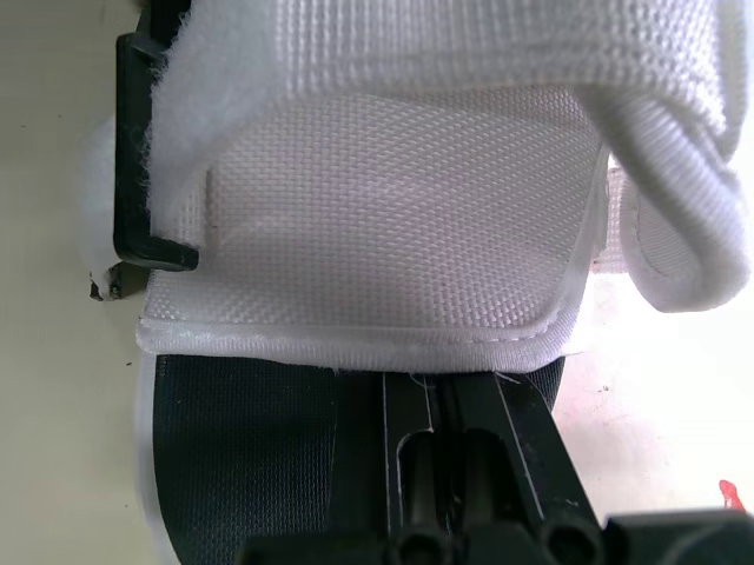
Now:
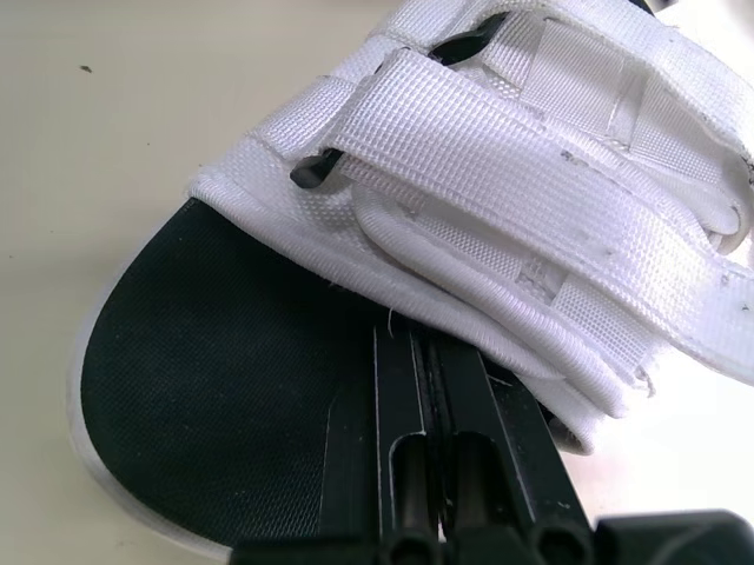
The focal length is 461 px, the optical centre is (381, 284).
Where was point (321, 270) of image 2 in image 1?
moved
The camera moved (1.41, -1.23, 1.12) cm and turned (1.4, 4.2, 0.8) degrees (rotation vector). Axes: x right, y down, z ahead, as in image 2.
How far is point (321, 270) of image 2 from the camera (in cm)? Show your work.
In image 1: it moved, so can't triangulate
Depth ≈ 8.1 cm
